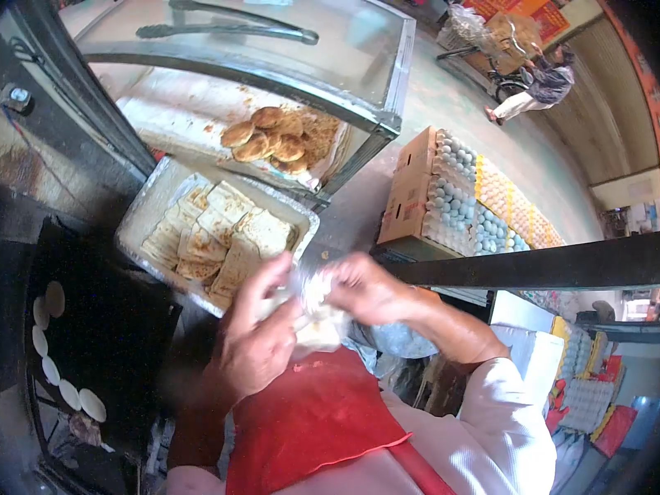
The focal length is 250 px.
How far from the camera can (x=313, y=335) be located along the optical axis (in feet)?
1.31

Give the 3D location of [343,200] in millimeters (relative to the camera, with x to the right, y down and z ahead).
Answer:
(86, -286, 1534)

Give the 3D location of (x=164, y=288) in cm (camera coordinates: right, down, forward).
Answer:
(-48.1, 12.1, 62.0)

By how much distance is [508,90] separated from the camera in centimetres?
182.1

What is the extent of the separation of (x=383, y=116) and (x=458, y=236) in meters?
0.83

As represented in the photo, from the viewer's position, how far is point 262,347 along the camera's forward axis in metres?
0.21

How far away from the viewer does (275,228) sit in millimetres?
889

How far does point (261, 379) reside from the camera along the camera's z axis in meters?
0.22

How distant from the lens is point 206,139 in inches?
24.42

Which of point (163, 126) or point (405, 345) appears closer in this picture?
point (163, 126)

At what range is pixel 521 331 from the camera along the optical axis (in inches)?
22.99

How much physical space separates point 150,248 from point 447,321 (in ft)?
2.93

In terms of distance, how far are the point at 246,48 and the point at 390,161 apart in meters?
1.17

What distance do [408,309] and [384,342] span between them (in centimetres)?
67.3

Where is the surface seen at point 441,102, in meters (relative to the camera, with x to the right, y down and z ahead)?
(1.090, -1.374, 1.962)

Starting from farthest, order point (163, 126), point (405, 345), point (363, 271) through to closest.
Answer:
point (405, 345)
point (163, 126)
point (363, 271)

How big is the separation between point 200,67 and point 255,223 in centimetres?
62.4

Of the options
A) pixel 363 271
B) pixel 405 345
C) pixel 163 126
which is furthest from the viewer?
pixel 405 345

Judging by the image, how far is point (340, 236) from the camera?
1.50m

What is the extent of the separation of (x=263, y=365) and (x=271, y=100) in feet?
2.54

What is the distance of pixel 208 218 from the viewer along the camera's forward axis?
82.3cm
